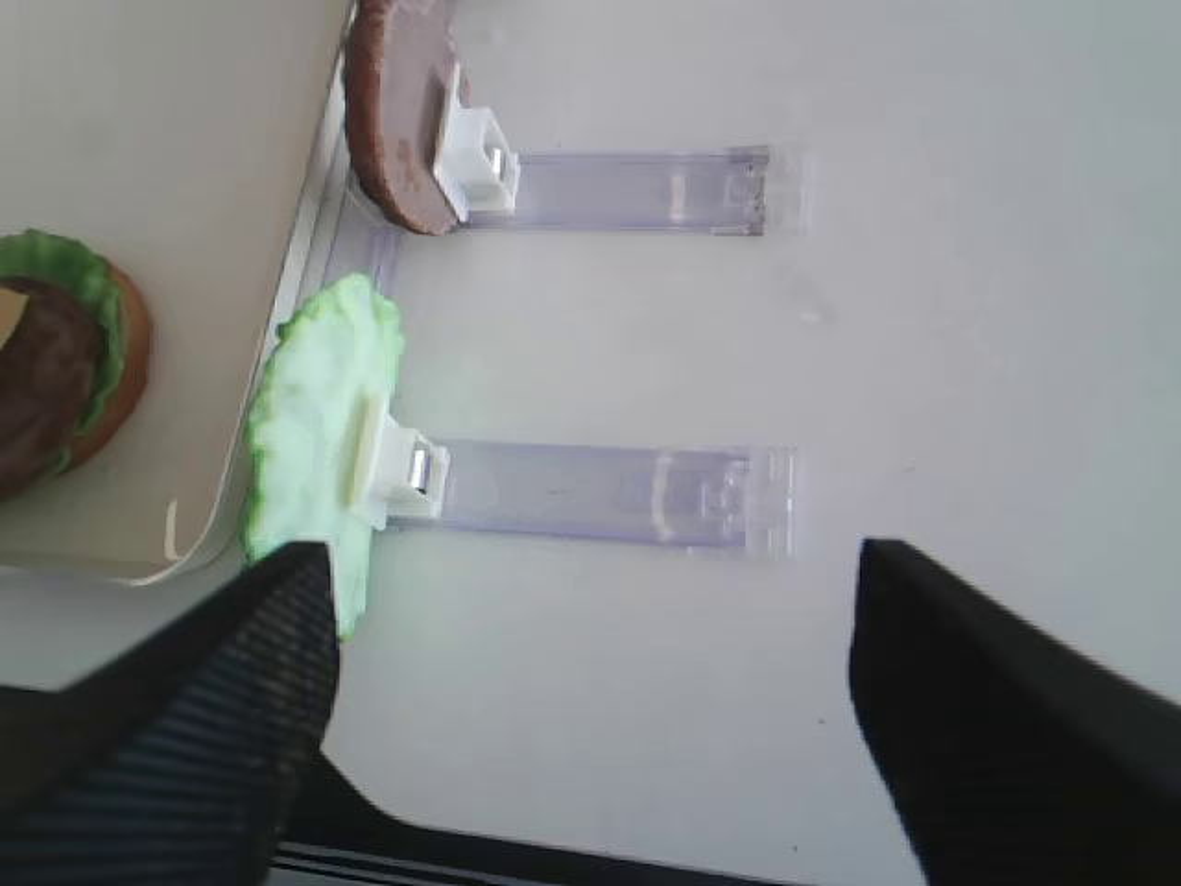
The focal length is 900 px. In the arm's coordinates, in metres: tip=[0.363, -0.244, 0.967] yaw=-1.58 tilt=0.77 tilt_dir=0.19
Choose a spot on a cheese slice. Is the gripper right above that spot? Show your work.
Cheese slice: at (13, 303)
Where the gripper would land: (698, 700)
Offset right in the picture ≈ -0.243 m
Offset up in the picture ≈ 0.140 m
Picture right, in the arm's axes = (cos(yaw), sin(yaw)) = (cos(-1.58), sin(-1.58)) = (-0.009, -1.000)
Picture up, in the arm's axes = (-sin(yaw), cos(yaw)) = (1.000, -0.009)
Move = offset right × picture right + offset up × picture up = -0.243 × (-0.009, -1.000) + 0.140 × (1.000, -0.009) = (0.142, 0.242) m
New position = tip + move = (0.363, -0.244) + (0.142, 0.242) = (0.505, -0.002) m
Distance to move = √(0.142² + 0.242²) = 0.281 m
Lined up (within 0.02 m)? 0.281 ≥ 0.02, so no
